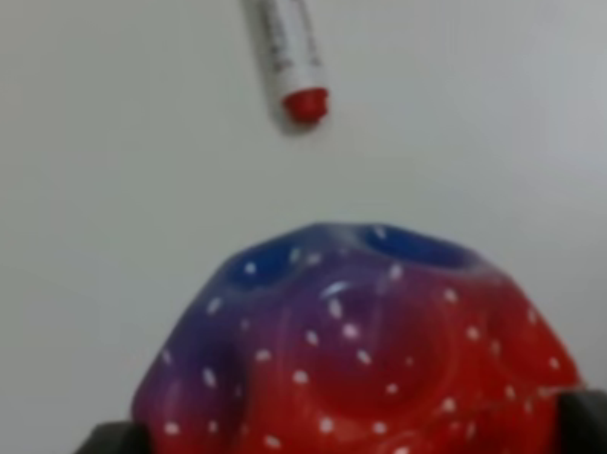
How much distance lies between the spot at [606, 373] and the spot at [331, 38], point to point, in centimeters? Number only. 13.6
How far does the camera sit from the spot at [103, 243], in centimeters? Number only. 29.1
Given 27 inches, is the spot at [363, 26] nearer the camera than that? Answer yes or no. Yes
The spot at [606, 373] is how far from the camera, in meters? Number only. 0.283
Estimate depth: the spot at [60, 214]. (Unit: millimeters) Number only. 292
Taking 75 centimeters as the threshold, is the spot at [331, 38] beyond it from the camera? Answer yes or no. No
